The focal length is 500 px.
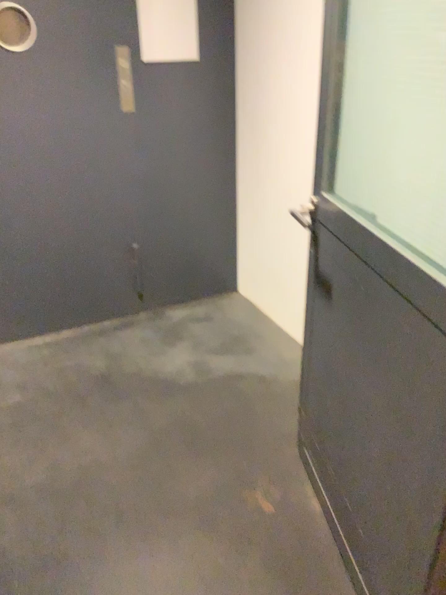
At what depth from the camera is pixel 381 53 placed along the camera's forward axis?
104 cm

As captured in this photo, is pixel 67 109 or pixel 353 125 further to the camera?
pixel 67 109

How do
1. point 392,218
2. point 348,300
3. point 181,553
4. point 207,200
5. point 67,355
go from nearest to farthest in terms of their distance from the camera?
point 392,218 < point 348,300 < point 181,553 < point 67,355 < point 207,200

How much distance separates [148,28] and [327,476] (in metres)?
2.18

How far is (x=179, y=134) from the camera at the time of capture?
8.93 feet

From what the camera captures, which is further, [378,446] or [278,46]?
[278,46]

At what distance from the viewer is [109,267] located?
286 centimetres

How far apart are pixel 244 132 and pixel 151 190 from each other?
609mm

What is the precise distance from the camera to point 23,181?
2484 millimetres

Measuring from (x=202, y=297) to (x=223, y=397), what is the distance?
3.40ft

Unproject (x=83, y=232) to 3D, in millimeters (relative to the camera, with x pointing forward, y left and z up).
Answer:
(2713, 753, 319)

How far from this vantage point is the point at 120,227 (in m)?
2.79

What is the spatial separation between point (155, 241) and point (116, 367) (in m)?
0.79

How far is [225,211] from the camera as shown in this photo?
3031 millimetres

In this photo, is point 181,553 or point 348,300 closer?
point 348,300

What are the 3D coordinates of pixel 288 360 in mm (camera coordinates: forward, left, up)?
(2574, -341, -357)

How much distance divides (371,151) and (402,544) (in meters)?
0.88

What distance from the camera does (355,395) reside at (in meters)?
1.30

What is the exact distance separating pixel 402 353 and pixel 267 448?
3.57 ft

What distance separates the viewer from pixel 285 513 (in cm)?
170

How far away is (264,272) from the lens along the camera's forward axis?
114 inches

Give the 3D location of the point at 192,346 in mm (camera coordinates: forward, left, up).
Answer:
(2705, 159, -300)

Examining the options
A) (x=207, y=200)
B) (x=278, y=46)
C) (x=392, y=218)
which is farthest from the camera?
(x=207, y=200)
